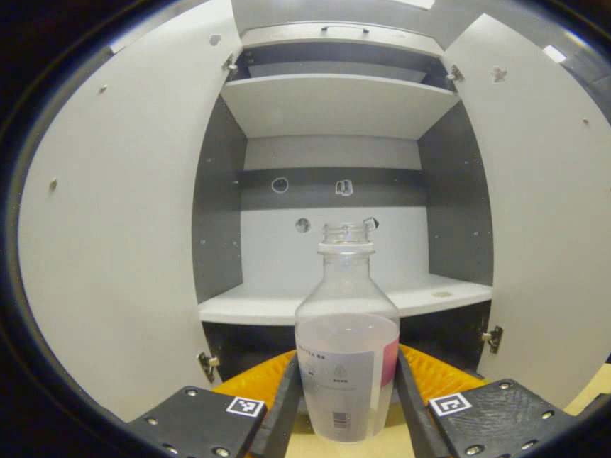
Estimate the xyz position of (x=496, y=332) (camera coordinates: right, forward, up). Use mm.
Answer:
(327, 253, -212)

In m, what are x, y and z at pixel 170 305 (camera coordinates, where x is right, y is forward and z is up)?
(-0.176, 0.238, -0.106)

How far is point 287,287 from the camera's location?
57.0cm

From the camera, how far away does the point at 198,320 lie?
0.955 feet

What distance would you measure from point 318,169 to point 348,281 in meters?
0.520

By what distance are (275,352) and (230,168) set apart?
51.3 centimetres

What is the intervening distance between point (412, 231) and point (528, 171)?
1.283 ft

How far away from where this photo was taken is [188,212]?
1.014 feet

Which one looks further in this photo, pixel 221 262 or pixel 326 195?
pixel 326 195

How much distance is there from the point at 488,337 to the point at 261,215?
0.609m

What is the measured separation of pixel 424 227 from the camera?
1.904ft

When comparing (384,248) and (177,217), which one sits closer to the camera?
(177,217)

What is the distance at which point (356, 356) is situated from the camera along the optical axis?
0.306 feet

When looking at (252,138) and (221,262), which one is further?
(252,138)

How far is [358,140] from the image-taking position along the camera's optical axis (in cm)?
60.2

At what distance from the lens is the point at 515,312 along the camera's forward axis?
221 millimetres

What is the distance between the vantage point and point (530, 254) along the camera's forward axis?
0.209 metres

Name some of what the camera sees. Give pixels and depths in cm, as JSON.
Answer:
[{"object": "bottle", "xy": [347, 345], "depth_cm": 9.6}, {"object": "open cabinet", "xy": [340, 190], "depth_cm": 58.9}]
